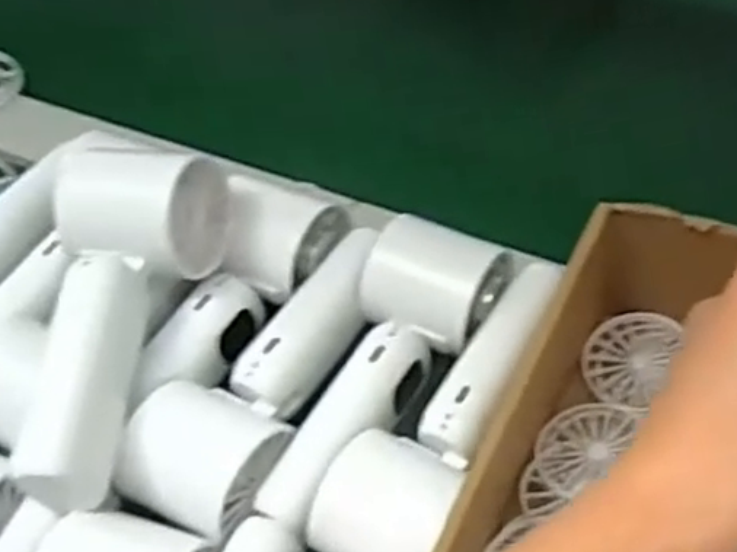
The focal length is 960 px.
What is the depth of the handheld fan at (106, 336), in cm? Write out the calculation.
Endpoints: (150, 149), (92, 509)
True size ≈ 15.1 cm
Size in pixels = √((150 − 92)² + (509 − 149)²) = 365 px
Distance from the camera = focal length × true size ÷ size in pixels = 960 × 15.1 ÷ 365 = 39.7 cm
